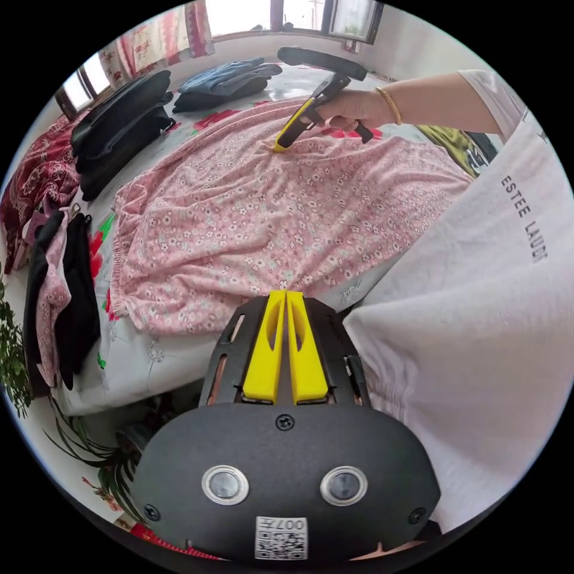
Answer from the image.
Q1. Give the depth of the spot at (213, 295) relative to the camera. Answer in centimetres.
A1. I'd say 19.2 centimeters.

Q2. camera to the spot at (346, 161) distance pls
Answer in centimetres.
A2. Around 23.6 centimeters.

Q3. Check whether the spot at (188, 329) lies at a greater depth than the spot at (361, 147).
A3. No

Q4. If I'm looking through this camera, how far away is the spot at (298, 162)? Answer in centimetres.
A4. The spot at (298, 162) sits about 23.2 centimeters away.

